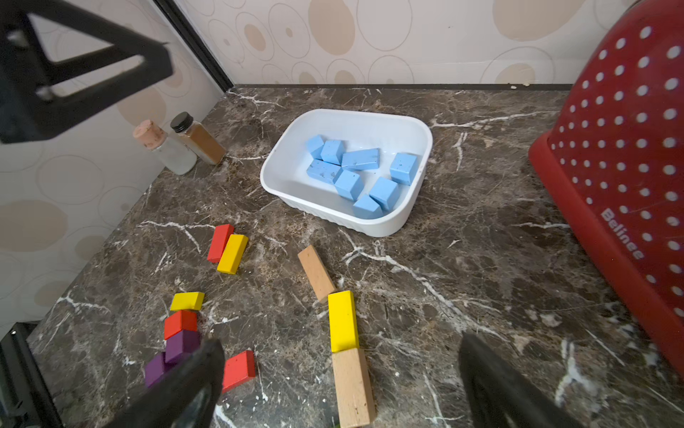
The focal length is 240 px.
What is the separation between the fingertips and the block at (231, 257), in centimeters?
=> 33.9cm
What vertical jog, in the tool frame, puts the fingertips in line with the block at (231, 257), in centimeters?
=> Down: 14.5cm
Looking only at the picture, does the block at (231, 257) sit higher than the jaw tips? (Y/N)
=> Y
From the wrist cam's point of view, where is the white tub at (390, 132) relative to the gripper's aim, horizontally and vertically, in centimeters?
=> Right: 7.3cm and up: 2.6cm
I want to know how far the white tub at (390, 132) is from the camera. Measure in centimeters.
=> 36.6cm
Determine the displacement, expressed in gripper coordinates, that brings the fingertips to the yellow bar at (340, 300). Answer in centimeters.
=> Left: 0.1cm, down: 13.5cm and forward: 15.6cm
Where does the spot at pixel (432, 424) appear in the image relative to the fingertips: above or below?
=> Below
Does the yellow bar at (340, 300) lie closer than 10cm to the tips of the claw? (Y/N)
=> N
